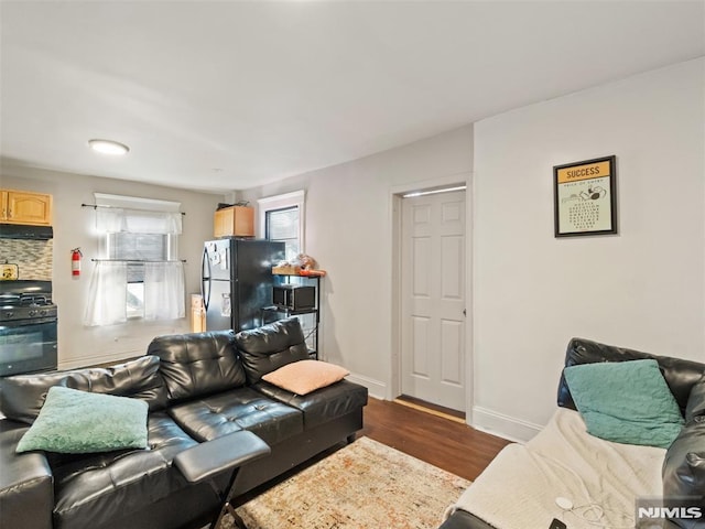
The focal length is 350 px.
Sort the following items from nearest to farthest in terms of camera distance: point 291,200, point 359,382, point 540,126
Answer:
point 540,126, point 359,382, point 291,200

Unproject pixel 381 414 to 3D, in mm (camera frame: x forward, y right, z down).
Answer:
(3240, 271, 1394)

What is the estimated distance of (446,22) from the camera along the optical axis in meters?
1.71

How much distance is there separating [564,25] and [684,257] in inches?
59.0

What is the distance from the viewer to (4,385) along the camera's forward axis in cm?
184

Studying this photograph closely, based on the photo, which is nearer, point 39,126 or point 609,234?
point 609,234

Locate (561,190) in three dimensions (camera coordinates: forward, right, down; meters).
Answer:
(2.49, 1.49, -0.53)

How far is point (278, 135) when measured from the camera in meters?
3.22

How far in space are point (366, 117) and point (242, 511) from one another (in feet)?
9.18

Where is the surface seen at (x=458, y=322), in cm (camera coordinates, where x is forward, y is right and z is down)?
(333, 101, 55)

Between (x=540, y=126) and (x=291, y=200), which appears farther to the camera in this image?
(x=291, y=200)

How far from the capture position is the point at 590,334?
94.1 inches

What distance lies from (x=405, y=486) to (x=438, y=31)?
2585 mm

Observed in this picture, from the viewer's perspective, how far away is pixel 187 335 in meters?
2.66

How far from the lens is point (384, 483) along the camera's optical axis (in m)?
2.19

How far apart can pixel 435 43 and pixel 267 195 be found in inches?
147

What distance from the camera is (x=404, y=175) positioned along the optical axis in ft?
11.4

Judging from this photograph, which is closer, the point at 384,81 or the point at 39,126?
the point at 384,81

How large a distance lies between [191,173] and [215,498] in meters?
3.93

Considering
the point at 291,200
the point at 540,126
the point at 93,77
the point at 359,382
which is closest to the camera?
the point at 93,77

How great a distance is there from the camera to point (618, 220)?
2.28m

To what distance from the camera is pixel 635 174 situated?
2219 mm

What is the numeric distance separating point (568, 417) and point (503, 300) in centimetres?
95
